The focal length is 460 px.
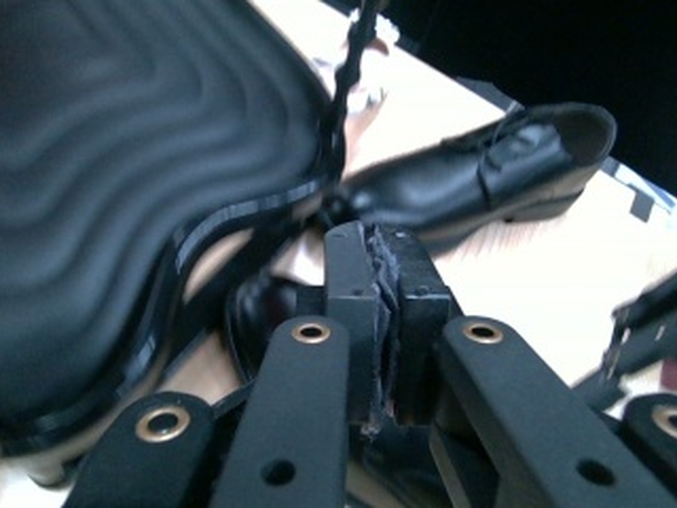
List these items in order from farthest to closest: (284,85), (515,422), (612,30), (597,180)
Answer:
(612,30) → (597,180) → (284,85) → (515,422)

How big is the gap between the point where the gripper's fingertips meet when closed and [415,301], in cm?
3.5

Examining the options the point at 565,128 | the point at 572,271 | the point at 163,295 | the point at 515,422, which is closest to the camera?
the point at 515,422

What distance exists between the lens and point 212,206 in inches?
9.95

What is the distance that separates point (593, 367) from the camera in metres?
0.391

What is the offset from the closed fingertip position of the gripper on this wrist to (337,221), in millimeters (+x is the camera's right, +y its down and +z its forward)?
(-7, -28, 252)

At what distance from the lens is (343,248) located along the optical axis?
0.094m

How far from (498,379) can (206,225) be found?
206mm

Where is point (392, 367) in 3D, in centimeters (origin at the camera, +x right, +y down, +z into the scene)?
(1.0, 2.1, 8.4)

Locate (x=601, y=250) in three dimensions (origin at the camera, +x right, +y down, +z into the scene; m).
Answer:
(0.264, -0.003, 0.468)

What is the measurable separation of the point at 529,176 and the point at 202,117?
0.257 metres

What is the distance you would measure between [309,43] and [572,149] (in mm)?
314

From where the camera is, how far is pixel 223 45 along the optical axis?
31.2cm

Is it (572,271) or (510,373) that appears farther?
(572,271)

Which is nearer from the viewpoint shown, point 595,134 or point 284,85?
point 284,85

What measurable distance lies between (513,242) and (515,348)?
0.402 metres

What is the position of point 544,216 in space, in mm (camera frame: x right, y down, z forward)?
(202, -36, 458)

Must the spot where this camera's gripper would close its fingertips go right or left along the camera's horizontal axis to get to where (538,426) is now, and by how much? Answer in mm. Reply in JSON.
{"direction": "right", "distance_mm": 17}

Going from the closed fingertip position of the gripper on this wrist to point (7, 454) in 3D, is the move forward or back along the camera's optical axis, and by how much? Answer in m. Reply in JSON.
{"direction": "forward", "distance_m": 0.061}

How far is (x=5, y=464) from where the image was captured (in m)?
0.176

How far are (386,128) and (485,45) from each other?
800 millimetres

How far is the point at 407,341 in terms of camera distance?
3.17 inches

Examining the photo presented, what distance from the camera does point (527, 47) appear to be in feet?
3.630

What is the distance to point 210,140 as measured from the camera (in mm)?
285

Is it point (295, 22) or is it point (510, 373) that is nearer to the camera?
point (510, 373)

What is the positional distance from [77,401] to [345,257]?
0.160 m

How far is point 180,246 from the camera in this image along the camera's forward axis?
0.233m
